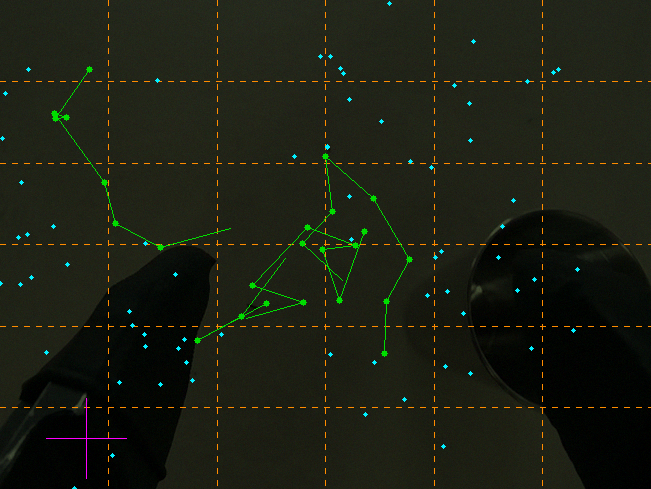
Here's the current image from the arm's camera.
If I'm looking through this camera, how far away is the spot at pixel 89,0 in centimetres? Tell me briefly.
Close to 20.8 cm.
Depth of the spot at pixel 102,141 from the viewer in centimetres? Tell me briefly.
Close to 19.4 cm.
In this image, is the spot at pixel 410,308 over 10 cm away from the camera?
Yes
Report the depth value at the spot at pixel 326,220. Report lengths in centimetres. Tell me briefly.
Somewhere near 20.5 cm.
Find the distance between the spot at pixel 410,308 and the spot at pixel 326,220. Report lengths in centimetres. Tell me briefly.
It comes to 5.6 cm.
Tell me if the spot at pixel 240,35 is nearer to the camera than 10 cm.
No
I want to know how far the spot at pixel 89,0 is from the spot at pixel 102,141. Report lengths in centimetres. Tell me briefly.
Looks like 7.6 cm.
